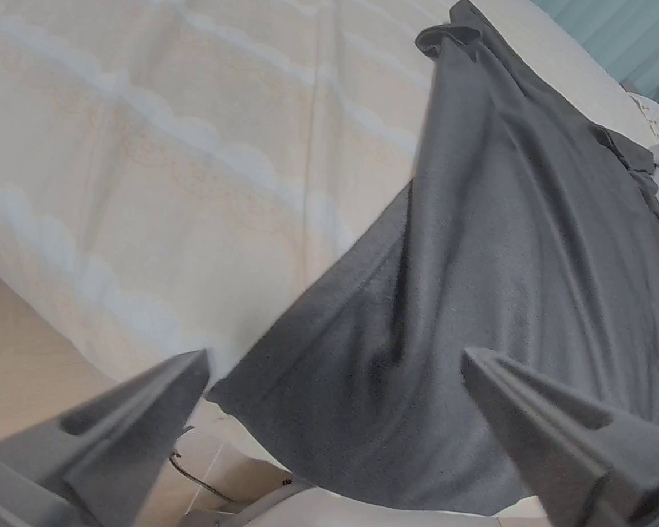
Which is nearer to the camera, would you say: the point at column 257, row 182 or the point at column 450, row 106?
the point at column 257, row 182

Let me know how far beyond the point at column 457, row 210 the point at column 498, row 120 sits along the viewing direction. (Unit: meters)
about 0.050 metres

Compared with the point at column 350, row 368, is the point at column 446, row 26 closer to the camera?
no

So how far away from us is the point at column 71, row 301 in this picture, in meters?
about 0.091 metres

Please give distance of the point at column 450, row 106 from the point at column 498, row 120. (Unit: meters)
about 0.058 metres

